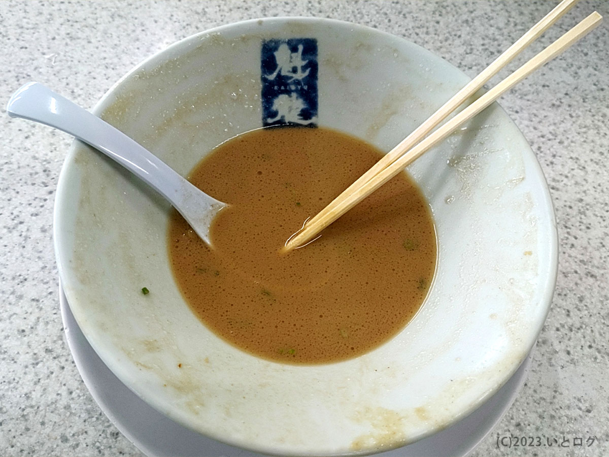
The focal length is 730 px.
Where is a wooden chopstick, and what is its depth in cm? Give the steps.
Pixel: (435, 135)
Edge pixels: (284, 250), (599, 15)
Size in the image = sqrt((599 - 284)**2 + (250 - 15)**2) = 393 px
Real size ~ 16.5 cm
Distance from the camera = focal length * real size / size in the image = 730 * 16.5 / 393 = 30.6 cm
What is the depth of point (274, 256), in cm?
32.0
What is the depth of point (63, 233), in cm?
26.1
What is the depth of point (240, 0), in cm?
40.5
